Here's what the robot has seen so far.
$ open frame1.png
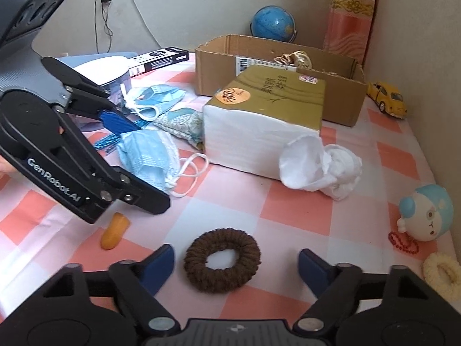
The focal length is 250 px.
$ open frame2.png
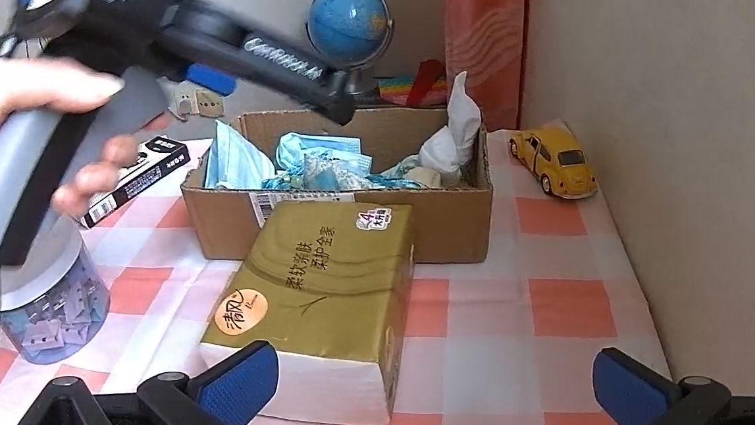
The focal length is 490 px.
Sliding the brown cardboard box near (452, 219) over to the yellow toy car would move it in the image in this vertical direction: up.
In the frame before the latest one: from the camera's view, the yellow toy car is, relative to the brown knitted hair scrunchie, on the right.
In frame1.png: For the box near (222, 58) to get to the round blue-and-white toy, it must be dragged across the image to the right.
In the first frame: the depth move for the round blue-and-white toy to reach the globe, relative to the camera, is farther
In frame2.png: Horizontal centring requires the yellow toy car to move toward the left.
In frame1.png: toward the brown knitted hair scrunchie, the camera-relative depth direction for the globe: closer
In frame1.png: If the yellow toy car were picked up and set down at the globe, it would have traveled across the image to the left.
